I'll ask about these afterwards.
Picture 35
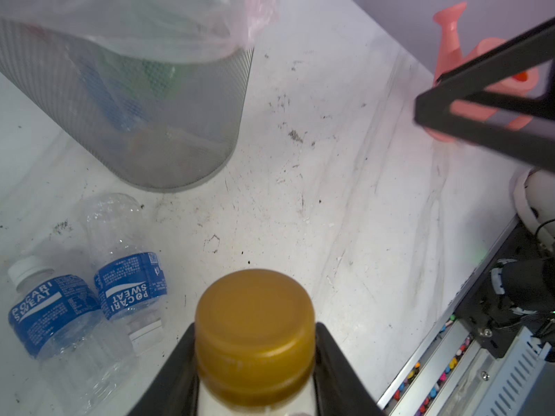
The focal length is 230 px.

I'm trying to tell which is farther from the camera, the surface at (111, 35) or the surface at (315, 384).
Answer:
Between the surface at (111, 35) and the surface at (315, 384), the greater distance from the camera belongs to the surface at (111, 35).
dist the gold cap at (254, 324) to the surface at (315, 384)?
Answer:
The real-world distance between the gold cap at (254, 324) and the surface at (315, 384) is approximately 0.039 metres.
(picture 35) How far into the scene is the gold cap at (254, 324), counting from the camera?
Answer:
From the lens, the gold cap at (254, 324) is about 0.066 metres away.
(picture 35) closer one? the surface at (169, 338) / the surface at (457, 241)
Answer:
Weighing the surface at (169, 338) against the surface at (457, 241) for camera distance, the nearer is the surface at (169, 338).
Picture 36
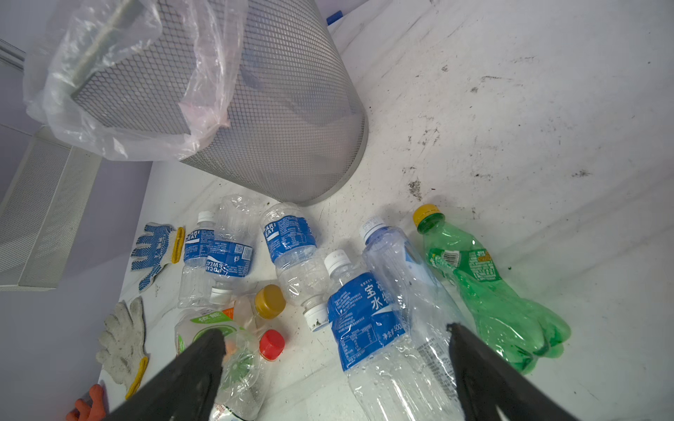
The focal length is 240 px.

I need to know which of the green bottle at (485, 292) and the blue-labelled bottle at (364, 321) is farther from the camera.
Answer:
Ranking the green bottle at (485, 292) and the blue-labelled bottle at (364, 321) by depth, the farther comes out as the blue-labelled bottle.
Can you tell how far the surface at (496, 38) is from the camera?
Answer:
The distance from the camera to the surface at (496, 38) is 0.310 metres.
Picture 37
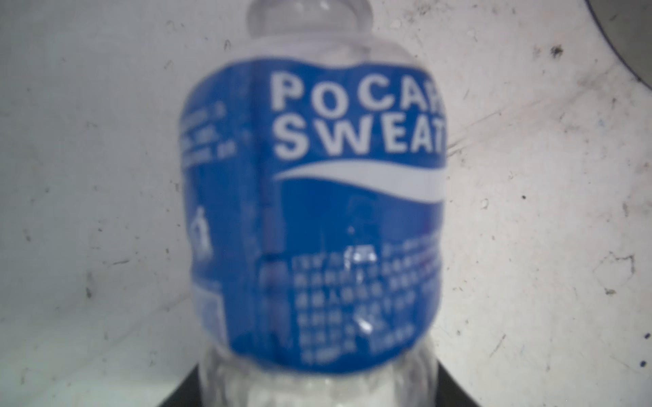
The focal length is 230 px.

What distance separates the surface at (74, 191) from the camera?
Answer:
In camera coordinates, the surface at (74, 191) has a depth of 0.088 metres.
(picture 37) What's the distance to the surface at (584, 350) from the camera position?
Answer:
Along the camera's viewing axis, the surface at (584, 350) is 0.120 metres out.
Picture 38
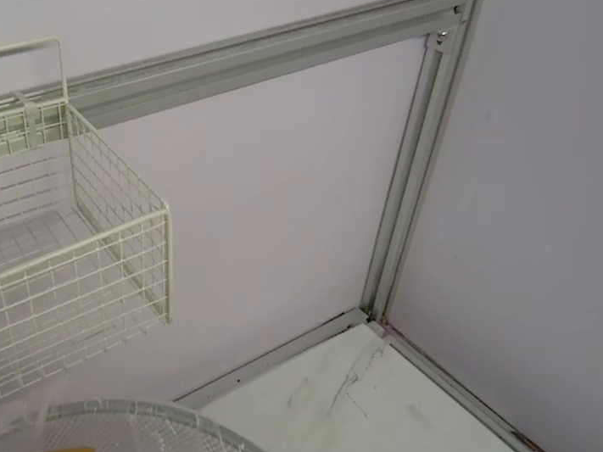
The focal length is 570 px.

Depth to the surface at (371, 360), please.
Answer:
In this image, the depth of the surface at (371, 360) is roughly 0.783 metres.
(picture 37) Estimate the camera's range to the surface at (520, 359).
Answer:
The surface at (520, 359) is at a depth of 0.116 metres.
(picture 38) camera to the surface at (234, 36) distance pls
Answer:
Along the camera's viewing axis, the surface at (234, 36) is 0.491 metres out.
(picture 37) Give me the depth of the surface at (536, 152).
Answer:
The distance between the lens and the surface at (536, 152) is 0.109 metres.
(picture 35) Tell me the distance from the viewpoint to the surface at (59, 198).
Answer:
The range from the camera to the surface at (59, 198) is 0.290 metres.
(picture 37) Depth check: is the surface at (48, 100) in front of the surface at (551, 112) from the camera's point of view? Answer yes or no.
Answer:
yes
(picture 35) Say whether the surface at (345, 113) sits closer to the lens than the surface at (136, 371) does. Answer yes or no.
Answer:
no
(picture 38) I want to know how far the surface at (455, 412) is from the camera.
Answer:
The surface at (455, 412) has a depth from the camera of 0.742 metres.
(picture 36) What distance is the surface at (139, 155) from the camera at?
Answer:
The depth of the surface at (139, 155) is 0.170 metres.
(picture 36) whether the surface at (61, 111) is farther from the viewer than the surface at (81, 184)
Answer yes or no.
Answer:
no
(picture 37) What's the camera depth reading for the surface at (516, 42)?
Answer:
Relative to the camera, the surface at (516, 42) sits at a depth of 0.104 metres.
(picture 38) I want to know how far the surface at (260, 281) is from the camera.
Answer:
In camera coordinates, the surface at (260, 281) has a depth of 0.691 metres.
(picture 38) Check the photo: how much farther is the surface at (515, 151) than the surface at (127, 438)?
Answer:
How much farther the surface at (515, 151) is than the surface at (127, 438) from the camera: 0.363 metres.
